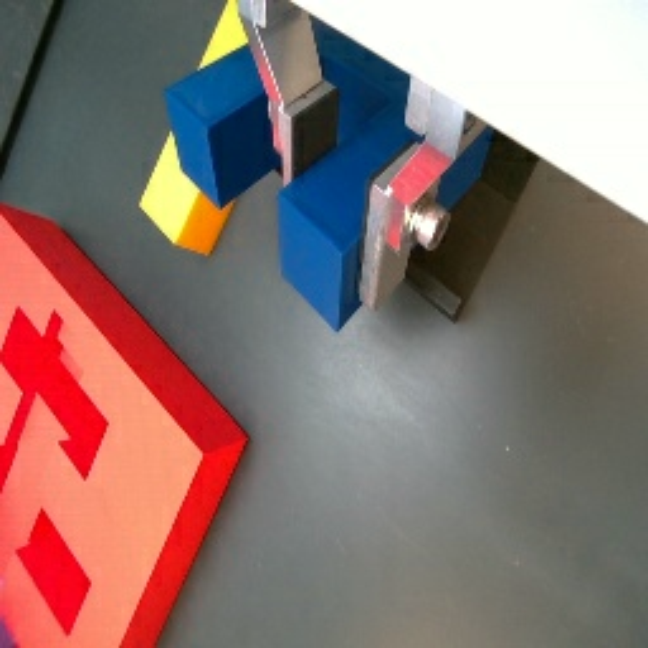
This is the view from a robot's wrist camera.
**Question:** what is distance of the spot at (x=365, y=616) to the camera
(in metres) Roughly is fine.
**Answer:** Roughly 0.24 metres

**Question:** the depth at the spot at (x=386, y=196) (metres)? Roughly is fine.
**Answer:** Roughly 0.12 metres

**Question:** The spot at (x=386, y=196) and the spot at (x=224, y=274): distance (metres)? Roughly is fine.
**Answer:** Roughly 0.19 metres

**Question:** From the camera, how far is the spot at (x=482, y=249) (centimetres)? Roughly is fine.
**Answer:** Roughly 22 centimetres

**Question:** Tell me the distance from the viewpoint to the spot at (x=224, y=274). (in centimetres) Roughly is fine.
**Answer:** Roughly 28 centimetres

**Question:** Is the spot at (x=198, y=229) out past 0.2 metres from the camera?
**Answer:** Yes

